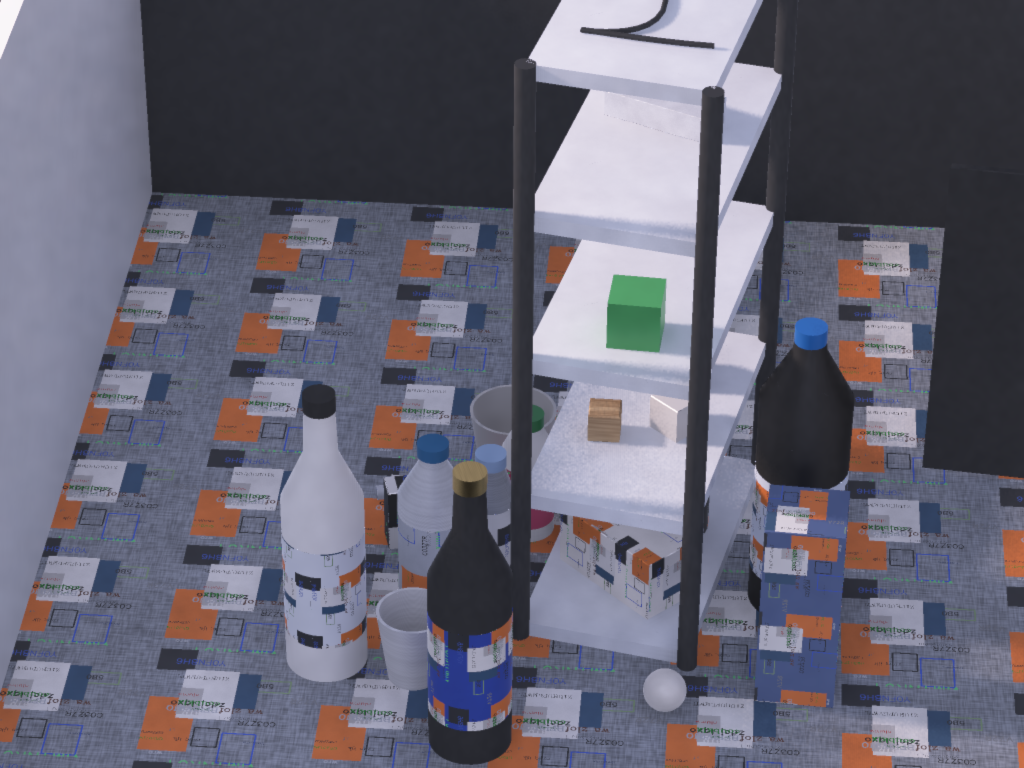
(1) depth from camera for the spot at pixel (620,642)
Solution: 3.2 m.
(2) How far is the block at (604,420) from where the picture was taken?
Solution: 3.2 m.
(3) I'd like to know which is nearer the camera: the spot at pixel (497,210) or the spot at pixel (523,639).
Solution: The spot at pixel (523,639).
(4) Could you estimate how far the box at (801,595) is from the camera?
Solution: 3.1 m.
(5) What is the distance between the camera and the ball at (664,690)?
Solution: 3.1 m.
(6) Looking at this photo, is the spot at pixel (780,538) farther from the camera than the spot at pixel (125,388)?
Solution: No.
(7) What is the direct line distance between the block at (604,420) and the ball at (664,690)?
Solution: 0.3 m.
